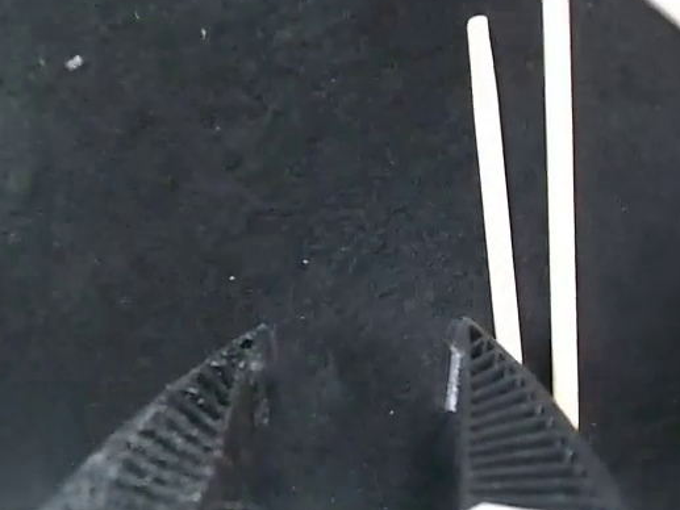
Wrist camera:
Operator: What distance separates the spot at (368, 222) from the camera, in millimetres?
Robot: 144 millimetres
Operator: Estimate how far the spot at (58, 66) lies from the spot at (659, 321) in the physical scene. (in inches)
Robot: 6.2 inches
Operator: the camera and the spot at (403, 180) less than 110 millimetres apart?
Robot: No
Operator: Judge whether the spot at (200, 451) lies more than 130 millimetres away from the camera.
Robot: No
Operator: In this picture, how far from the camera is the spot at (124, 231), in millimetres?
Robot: 143 millimetres
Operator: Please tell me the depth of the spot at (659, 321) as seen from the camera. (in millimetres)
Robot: 146 millimetres
